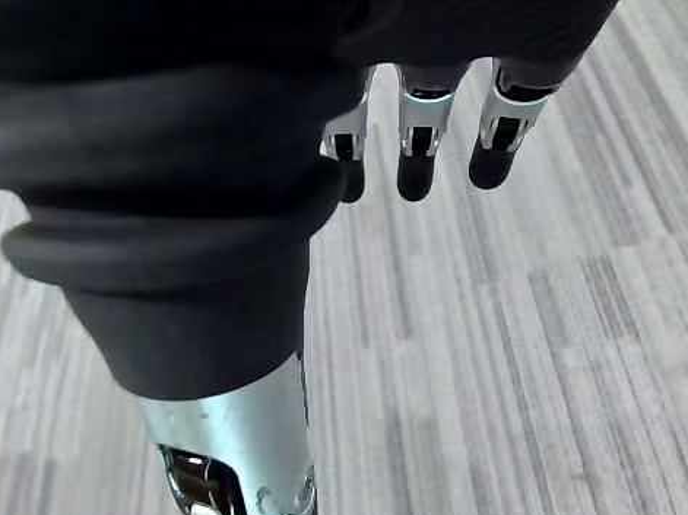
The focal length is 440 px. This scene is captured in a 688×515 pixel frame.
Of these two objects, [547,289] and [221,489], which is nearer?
[221,489]

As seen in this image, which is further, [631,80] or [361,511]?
[631,80]

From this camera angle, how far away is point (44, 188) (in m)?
0.067

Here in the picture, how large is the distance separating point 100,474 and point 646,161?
3.450 feet

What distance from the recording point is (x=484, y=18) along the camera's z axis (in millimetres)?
66

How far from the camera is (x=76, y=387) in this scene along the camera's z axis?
0.907 m

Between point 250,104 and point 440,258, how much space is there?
67.2 cm

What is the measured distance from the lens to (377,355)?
2.196ft

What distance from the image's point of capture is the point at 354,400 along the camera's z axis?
648mm

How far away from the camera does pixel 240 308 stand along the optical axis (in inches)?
3.40

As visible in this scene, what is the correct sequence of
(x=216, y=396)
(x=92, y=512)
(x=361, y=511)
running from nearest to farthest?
(x=216, y=396)
(x=361, y=511)
(x=92, y=512)

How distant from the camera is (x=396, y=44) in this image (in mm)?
67

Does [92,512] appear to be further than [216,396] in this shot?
Yes

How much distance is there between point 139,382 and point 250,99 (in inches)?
2.86

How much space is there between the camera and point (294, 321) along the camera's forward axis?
0.091m

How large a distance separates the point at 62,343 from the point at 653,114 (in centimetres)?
124.3

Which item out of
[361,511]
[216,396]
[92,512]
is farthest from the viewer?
[92,512]

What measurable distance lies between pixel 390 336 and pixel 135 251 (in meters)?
0.629

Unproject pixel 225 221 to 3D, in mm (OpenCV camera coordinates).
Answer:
(-17, -5, 64)

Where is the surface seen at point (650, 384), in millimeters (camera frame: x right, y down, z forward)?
(395, 164, 555)

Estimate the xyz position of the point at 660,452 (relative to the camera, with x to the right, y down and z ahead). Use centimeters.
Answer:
(38.7, 23.8, 51.8)

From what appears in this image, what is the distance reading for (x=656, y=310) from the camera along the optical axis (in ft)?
1.945

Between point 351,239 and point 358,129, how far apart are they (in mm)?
635
